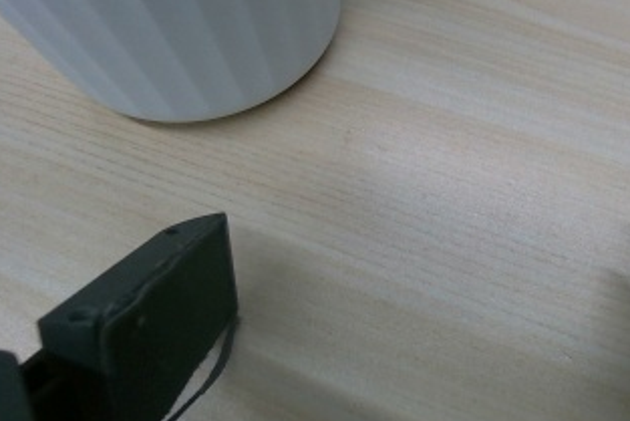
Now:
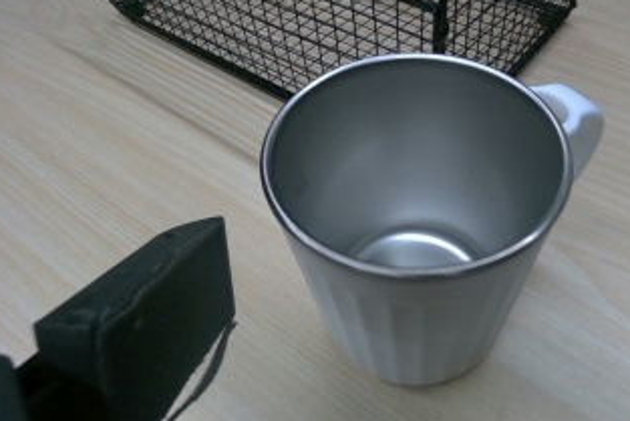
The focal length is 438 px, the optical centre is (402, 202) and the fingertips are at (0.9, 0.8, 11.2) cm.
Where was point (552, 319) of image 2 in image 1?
[413, 20]
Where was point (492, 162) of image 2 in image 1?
out of view
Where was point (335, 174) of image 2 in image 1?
out of view
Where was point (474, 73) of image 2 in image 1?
out of view
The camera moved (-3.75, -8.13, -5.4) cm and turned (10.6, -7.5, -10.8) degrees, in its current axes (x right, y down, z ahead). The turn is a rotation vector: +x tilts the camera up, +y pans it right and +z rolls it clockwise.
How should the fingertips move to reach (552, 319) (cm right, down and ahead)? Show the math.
Match in image 1: (413, 20)
Lens distortion: small
Without the rotation = (413, 20) rotated by (-10.6, 7.5, 10.8) degrees = (494, 117)
Parallax in y = 117 − 319 = -202 px
Pixels from centre = 117 − 202 = -85 px
Depth = (focal length × move down − pixels from centre × move ahead) ÷ parallax = (438 × (-8.13) − (-85) × (-5.4)) ÷ (-202) = (-3560.94 − 459) ÷ (-202) = -4019.94 ÷ (-202) = 19.9 cm
Right of the camera = (x − centre x) × depth ÷ focal length = (552 − 402) × 19.9 ÷ 438 = 6.8 cm
Down from the camera = (y − centre y) × depth ÷ focal length = (319 − 202) × 19.9 ÷ 438 = 5.3 cm
Offset = (right, down, depth) − fingertips = (6.8, 5.3, 19.9) − (0.9, 0.8, 11.2) = (5.9, 4.5, 8.7) cm
Between the fingers? no
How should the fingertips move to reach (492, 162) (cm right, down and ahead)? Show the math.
Match in image 1: out of view, so can't triangulate
Estimated depth ≈ 16.7 cm
Right of the camera = (x − centre x) × depth ÷ focal length = (492 − 402) × 16.7 ÷ 438 = 3.4 cm
Down from the camera = (y − centre y) × depth ÷ focal length = (162 − 202) × 16.7 ÷ 438 = -1.5 cm
Offset = (right, down, depth) − fingertips = (3.4, -1.5, 16.7) − (0.9, 0.8, 11.2) = (2.5, -2.3, 5.5) cm
Between the fingers? no
